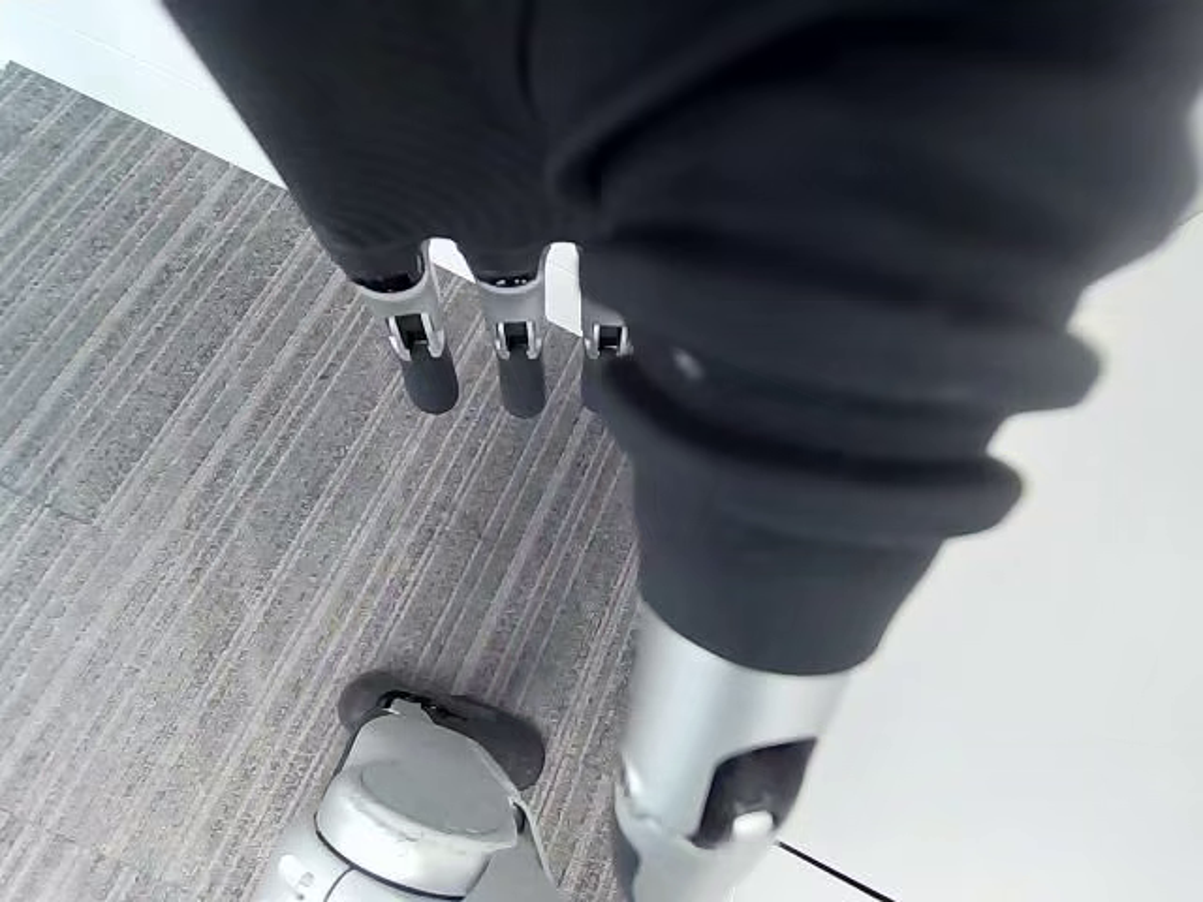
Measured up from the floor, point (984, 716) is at 306 mm.
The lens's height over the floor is 581 mm.
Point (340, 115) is 530 mm above the floor.
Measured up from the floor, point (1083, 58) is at 556 mm.
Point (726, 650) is 515 mm above the floor.
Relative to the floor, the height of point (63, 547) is 0 mm.
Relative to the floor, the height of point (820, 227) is 542 mm.
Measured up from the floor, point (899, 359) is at 539 mm.
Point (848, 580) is 525 mm above the floor.
